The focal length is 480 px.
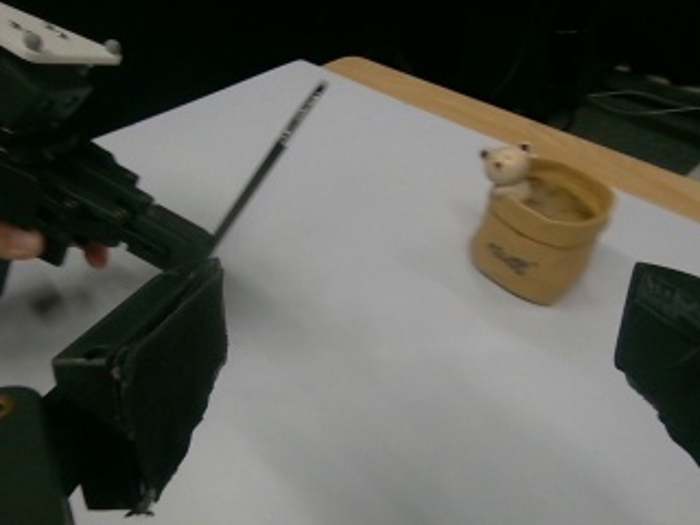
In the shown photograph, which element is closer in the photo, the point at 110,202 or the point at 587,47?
the point at 110,202

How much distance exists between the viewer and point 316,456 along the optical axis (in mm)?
266

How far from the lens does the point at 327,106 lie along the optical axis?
1.840 feet

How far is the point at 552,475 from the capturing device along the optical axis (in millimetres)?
249

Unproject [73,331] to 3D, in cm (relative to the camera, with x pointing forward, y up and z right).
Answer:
(34.0, -4.8, -19.3)

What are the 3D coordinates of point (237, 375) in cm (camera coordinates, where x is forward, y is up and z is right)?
(30.7, -7.2, -7.2)

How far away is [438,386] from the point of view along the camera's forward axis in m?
0.291

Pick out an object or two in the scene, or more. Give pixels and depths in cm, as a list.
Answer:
- holder (541, 235): 29.0 cm

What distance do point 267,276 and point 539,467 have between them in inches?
8.86

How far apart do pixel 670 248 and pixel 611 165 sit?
15.0cm

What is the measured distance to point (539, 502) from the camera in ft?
0.787

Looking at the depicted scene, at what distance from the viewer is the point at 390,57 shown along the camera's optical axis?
1.529 m

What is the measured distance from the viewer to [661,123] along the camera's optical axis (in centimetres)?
164.2

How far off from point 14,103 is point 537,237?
0.284 meters

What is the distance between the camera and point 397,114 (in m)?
0.539

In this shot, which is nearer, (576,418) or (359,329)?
(576,418)

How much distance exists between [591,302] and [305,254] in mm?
217

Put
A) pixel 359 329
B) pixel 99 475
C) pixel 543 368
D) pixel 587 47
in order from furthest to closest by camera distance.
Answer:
pixel 587 47 → pixel 359 329 → pixel 543 368 → pixel 99 475
